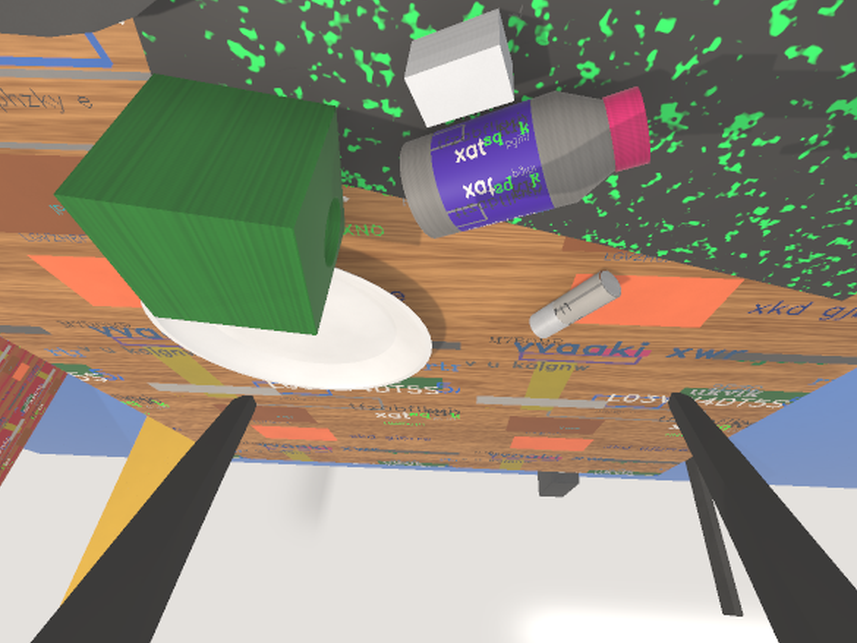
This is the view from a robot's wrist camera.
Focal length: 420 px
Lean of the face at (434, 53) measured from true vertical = 0°
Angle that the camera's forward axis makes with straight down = 59°
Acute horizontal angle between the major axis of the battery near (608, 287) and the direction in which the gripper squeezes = 57°
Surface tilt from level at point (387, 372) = 31°
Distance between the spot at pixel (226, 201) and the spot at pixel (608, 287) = 22.1 cm
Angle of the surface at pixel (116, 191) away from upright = 0°
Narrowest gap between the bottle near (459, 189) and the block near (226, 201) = 3.2 cm
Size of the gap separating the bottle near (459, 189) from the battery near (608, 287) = 9.4 cm
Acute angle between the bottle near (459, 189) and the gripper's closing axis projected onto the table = 22°
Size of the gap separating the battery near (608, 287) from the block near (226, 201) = 15.3 cm
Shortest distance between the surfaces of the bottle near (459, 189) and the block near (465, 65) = 0.8 cm
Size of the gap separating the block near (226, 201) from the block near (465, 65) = 4.5 cm
